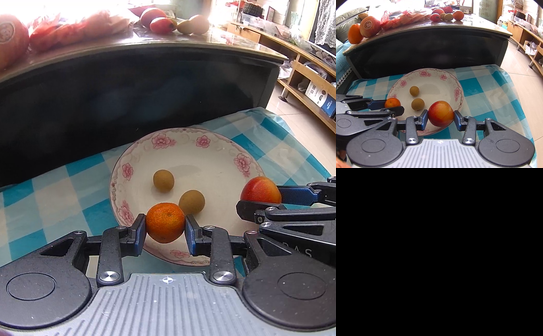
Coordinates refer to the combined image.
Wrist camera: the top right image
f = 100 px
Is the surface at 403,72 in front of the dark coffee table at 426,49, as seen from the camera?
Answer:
no
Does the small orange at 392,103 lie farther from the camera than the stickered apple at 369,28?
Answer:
no
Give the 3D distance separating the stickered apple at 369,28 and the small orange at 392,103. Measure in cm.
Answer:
approx. 26.3 centimetres
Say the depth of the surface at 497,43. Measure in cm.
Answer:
approx. 23.1 centimetres
